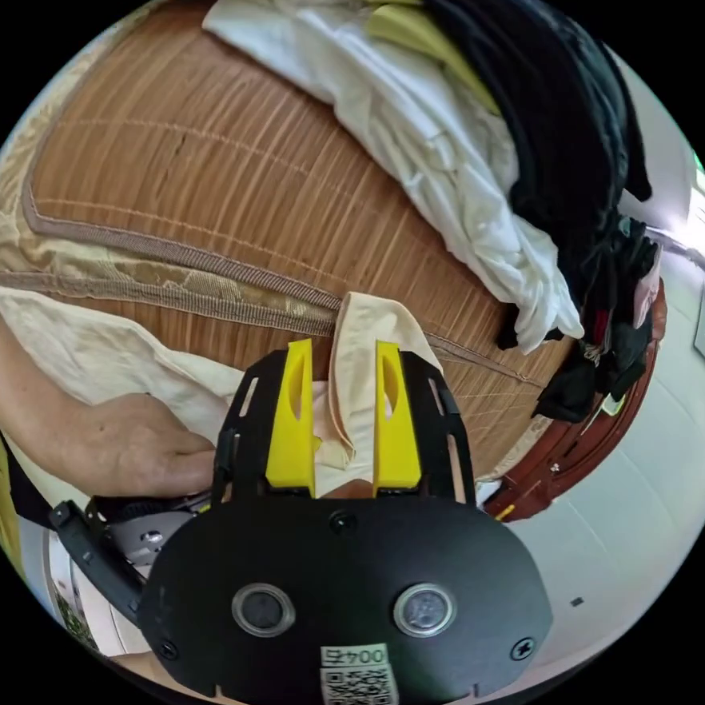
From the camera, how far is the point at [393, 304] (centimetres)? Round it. Looks like 22 centimetres.
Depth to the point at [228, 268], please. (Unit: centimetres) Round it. I'd say 15 centimetres.
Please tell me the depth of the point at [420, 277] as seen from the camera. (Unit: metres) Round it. That's 0.22 metres.
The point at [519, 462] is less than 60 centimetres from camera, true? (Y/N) N
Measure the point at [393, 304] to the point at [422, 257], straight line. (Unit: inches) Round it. Straight line: 2 inches.
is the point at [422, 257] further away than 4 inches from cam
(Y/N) Y
